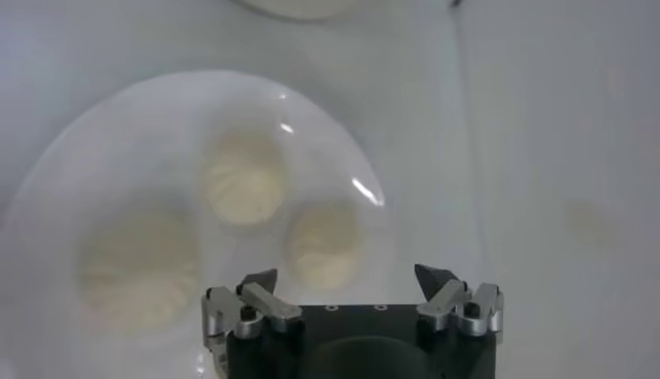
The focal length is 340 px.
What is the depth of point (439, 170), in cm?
49.4
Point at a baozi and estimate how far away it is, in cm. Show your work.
Location: (325, 244)
Endpoints: (323, 203), (323, 290)
Apparent size = 290 - 203 = 87 px
True size ≈ 8.8 cm
Distance = focal length · true size / apparent size = 340 · 8.8 / 87 = 34.4 cm
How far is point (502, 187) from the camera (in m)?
0.489
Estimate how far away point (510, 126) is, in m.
0.481
